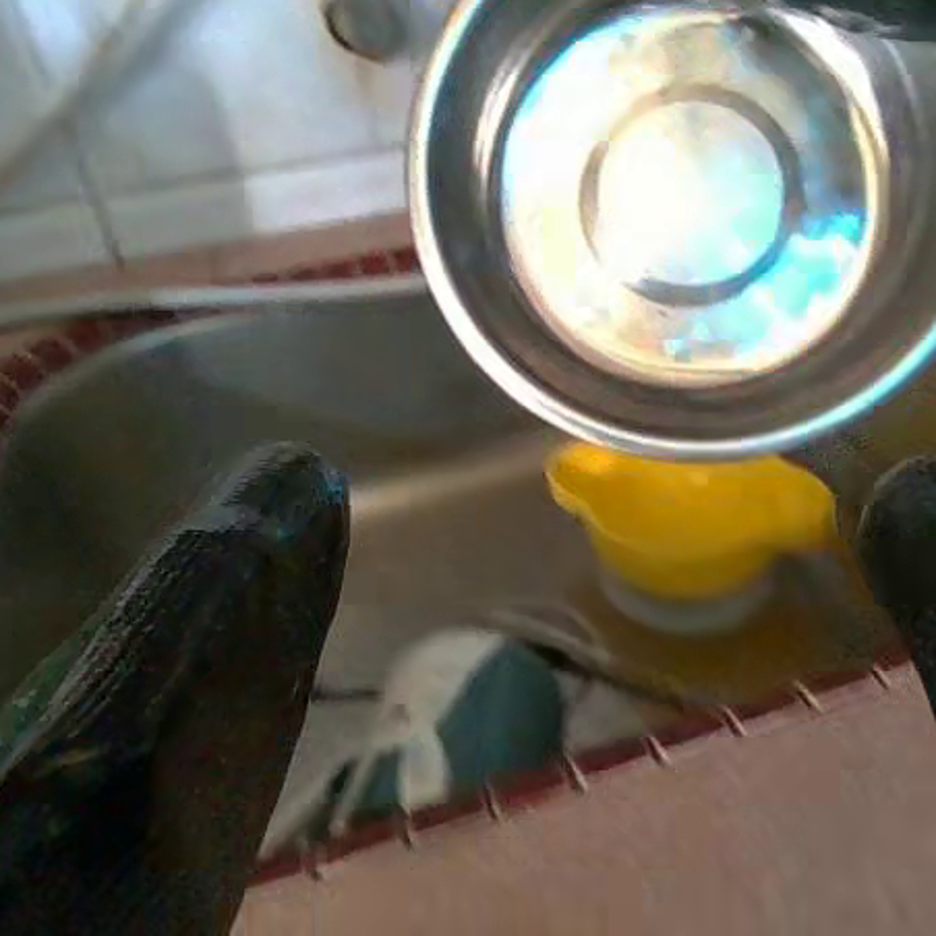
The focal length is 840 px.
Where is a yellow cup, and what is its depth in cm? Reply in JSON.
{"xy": [682, 531], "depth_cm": 40.7}
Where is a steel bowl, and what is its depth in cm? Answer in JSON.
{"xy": [711, 212], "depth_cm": 22.7}
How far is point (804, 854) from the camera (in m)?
0.17
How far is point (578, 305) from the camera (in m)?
0.23
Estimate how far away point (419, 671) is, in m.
0.33
